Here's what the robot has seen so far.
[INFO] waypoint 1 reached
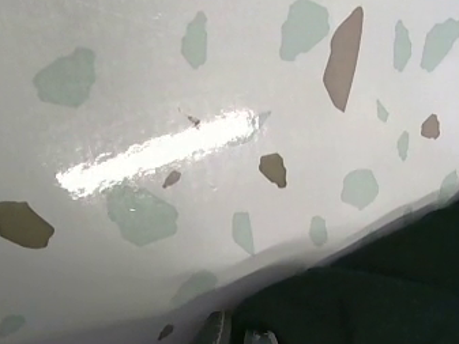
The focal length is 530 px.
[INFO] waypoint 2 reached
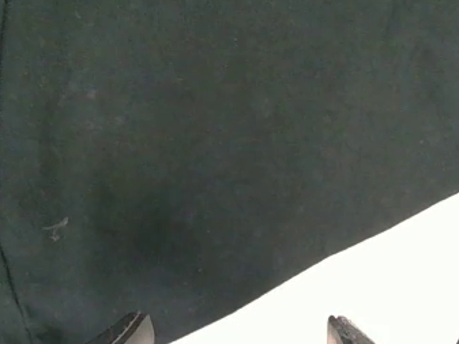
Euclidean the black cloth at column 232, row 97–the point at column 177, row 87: 1.6 centimeters.
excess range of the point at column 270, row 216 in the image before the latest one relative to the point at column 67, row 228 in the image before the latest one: 3.2 centimeters.
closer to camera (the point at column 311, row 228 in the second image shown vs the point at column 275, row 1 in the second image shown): The point at column 275, row 1 in the second image shown.
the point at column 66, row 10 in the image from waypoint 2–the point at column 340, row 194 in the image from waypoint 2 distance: 10.0 centimeters.
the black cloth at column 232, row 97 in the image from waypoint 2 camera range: 16.3 centimeters.
